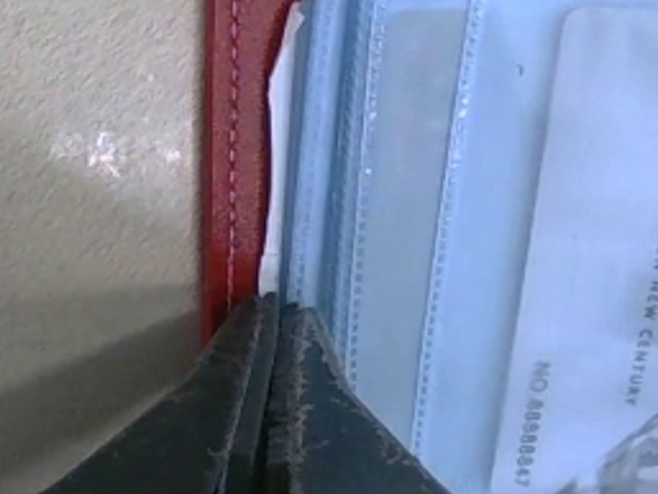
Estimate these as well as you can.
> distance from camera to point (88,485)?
About 3.3 inches.
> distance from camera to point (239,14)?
About 5.2 inches.
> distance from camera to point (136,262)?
About 5.5 inches.
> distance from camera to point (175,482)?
About 3.3 inches.
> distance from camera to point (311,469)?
About 3.4 inches.
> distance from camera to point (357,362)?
About 6.0 inches.
